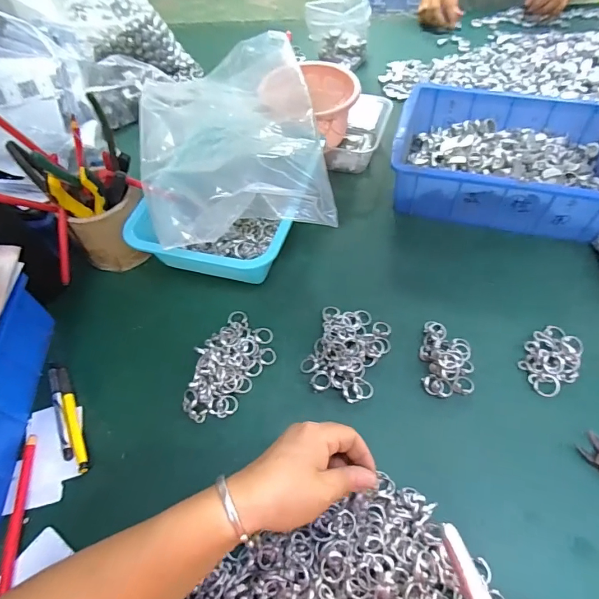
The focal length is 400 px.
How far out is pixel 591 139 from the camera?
1.906 feet

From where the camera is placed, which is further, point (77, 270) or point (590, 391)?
point (77, 270)

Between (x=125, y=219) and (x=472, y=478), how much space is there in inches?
18.72

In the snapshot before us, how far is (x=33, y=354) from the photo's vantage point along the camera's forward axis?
18.07 inches

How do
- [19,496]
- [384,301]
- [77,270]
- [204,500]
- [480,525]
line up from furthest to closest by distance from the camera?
[77,270]
[384,301]
[19,496]
[480,525]
[204,500]

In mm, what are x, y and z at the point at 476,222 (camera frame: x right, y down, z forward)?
(244, -106, 547)

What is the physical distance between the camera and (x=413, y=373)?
430mm

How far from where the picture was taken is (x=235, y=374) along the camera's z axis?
43.5 centimetres

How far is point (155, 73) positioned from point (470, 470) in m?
0.780

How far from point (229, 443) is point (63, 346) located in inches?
9.60

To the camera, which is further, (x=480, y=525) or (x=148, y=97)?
(x=148, y=97)

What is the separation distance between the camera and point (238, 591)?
1.041ft

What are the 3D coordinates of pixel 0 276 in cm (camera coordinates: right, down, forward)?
(-28.7, -2.1, 40.4)

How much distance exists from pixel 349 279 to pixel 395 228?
0.110 m

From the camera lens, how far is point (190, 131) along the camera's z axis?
0.546m

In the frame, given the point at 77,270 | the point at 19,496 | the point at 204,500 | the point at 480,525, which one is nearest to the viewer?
the point at 204,500

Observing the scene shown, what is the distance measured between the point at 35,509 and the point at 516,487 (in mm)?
453

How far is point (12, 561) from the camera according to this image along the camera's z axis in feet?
1.179

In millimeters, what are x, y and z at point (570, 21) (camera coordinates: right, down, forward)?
(568, -581, 836)

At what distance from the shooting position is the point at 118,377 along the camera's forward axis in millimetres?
459

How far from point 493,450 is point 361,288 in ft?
0.767

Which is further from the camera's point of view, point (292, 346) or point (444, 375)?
point (292, 346)

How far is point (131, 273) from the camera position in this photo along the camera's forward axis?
1.797 feet
